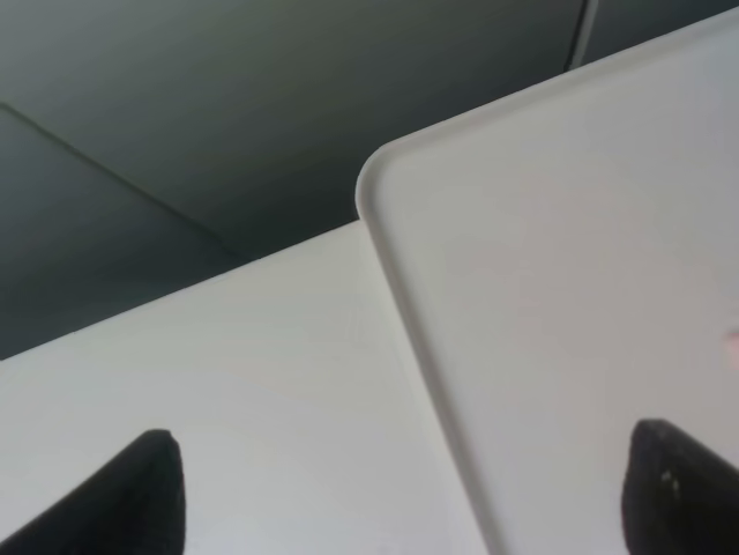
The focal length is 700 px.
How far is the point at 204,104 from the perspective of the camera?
481 mm

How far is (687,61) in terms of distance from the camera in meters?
0.410

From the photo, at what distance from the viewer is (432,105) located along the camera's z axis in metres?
0.610

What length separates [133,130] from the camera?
0.479 m

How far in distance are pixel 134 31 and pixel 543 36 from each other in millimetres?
328

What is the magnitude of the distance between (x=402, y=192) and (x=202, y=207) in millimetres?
272

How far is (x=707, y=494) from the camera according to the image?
0.278ft

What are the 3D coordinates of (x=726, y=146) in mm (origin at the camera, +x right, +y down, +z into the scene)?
(202, -72, 399)

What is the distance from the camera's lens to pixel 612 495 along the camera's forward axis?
37.5 cm

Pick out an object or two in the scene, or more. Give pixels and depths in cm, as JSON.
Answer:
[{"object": "tray", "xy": [387, 220], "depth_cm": 41.7}]

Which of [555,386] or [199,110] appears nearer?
[555,386]

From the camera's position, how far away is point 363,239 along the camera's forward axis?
42.0 cm

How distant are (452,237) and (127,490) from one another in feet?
1.098

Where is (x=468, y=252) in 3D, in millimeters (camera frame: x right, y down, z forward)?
(58, -13, 408)

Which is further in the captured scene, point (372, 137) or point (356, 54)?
point (372, 137)

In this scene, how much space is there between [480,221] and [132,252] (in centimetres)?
37.7

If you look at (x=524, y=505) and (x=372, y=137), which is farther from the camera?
(x=372, y=137)

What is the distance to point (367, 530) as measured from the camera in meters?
0.389
